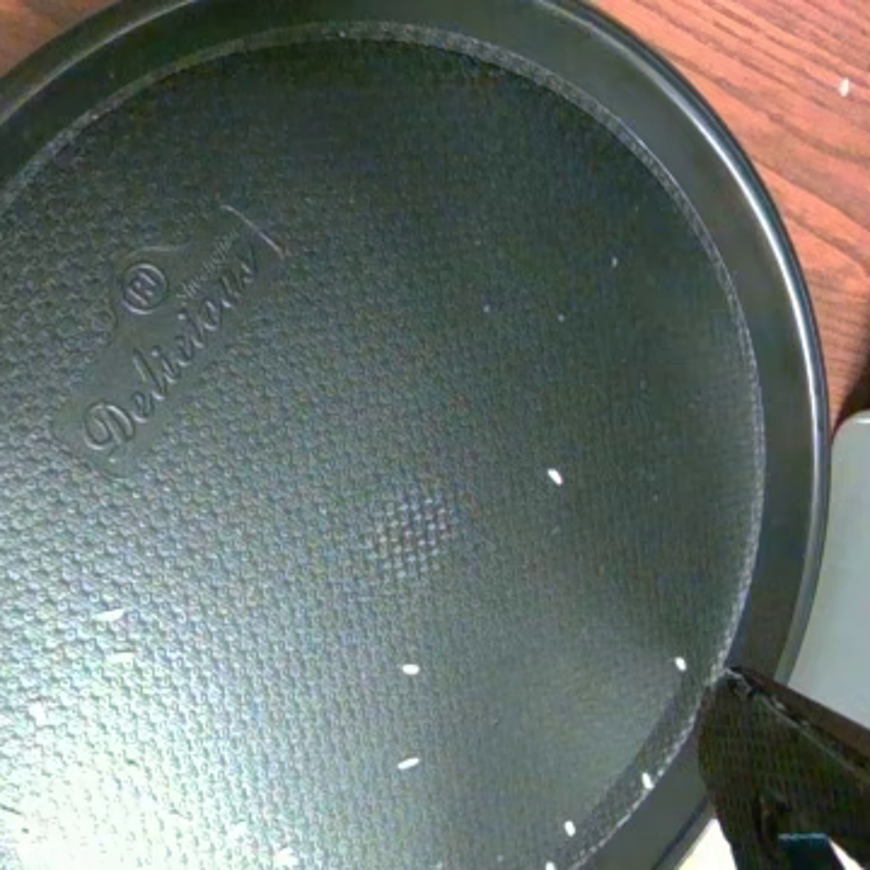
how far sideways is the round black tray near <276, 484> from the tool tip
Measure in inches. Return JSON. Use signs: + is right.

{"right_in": -0.7}

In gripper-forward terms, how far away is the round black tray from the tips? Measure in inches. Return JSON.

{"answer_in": 5.7}

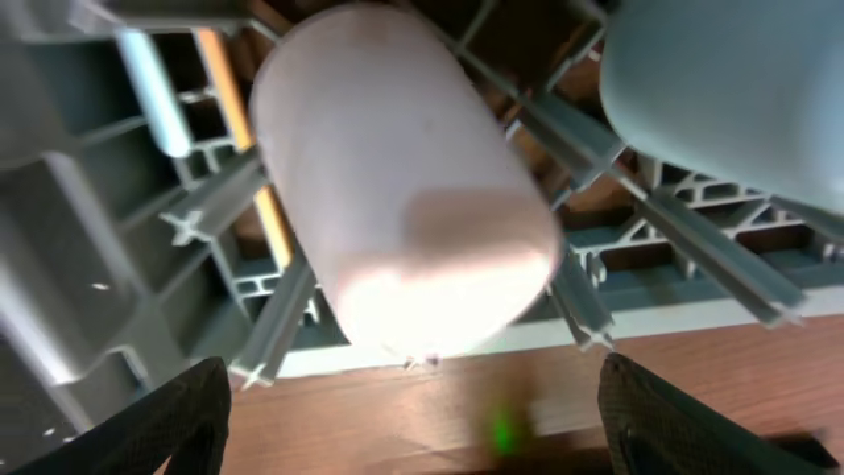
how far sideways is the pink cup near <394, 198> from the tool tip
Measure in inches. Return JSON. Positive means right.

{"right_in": -0.2}

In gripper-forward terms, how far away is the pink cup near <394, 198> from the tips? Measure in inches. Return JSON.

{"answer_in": 0.6}

